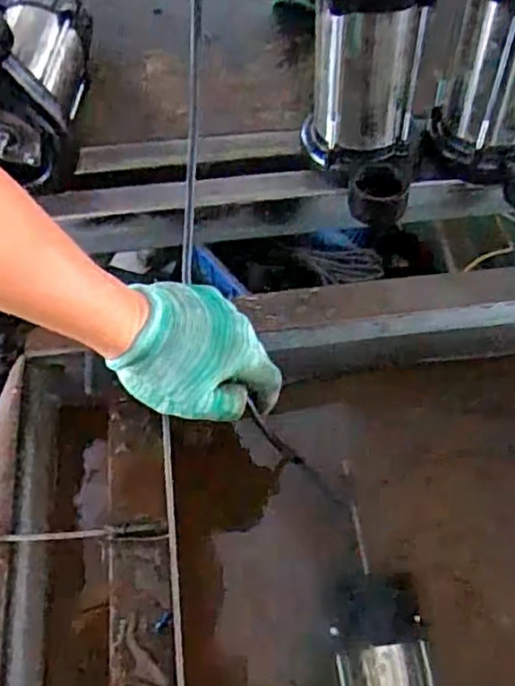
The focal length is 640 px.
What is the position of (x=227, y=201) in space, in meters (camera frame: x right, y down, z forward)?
(-0.028, -0.144, 0.676)

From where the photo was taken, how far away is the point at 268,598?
56.3 cm

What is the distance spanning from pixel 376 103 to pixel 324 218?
0.124m

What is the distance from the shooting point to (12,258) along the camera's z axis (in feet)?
1.206

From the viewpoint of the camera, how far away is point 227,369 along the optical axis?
478mm

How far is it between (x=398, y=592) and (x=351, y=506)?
9.0cm

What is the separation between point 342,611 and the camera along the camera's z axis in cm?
55.5

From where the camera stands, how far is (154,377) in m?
0.465

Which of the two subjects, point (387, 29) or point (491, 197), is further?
point (491, 197)

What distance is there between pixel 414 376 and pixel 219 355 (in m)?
0.255

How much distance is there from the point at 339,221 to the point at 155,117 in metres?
0.249

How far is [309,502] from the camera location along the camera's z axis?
0.607m

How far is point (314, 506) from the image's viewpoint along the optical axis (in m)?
0.606

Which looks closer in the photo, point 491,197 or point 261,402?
point 261,402

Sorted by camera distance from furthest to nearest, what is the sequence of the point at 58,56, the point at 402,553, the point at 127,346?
the point at 58,56
the point at 402,553
the point at 127,346

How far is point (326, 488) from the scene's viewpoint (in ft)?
2.018

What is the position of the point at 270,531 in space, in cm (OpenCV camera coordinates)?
(1.3, 17.7, 59.5)

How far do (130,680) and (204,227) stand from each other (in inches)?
16.87

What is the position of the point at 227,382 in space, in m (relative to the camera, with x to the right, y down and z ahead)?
(-0.021, 0.031, 0.488)

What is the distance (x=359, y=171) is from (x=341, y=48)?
123mm

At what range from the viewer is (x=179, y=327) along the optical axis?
479 mm

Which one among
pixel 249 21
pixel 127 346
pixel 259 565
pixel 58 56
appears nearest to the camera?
pixel 127 346

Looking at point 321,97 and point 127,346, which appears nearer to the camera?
point 127,346
